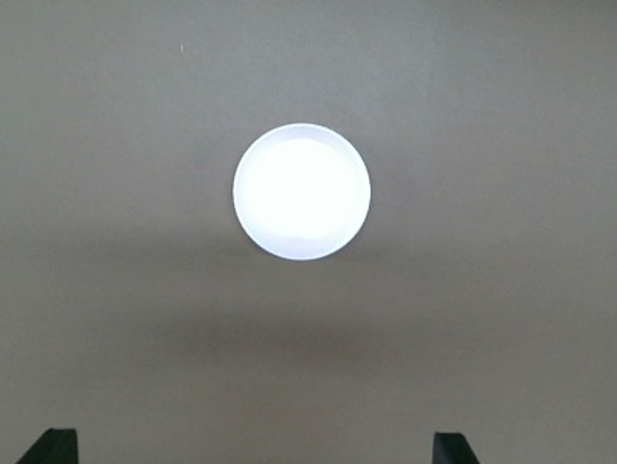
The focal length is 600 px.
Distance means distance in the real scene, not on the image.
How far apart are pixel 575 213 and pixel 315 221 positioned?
0.812 ft

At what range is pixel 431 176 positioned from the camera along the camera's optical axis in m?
0.566

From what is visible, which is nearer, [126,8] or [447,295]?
[126,8]

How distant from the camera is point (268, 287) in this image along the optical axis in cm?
57.7

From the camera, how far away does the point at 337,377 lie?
1.933ft

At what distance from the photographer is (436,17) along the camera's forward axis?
1.789 ft

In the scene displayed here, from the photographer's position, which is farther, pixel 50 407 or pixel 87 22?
pixel 50 407

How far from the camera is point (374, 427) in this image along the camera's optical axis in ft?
1.957

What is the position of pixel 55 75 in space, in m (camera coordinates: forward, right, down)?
(0.543, -0.234, -0.144)

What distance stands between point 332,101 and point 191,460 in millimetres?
375

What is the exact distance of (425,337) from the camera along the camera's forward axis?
58.6 cm

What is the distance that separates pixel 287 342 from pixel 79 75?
0.317 meters

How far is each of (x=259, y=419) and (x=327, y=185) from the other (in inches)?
9.40

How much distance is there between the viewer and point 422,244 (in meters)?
0.574

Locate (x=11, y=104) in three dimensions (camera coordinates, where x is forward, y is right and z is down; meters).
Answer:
(0.546, -0.275, -0.118)

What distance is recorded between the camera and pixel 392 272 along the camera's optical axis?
57.8cm

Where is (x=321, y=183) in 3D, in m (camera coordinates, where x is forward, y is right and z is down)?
(0.563, 0.012, -0.045)

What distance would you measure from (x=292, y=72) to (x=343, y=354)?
27.3cm

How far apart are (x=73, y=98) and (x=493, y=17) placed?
0.393 m

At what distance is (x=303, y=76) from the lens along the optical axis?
0.551 meters
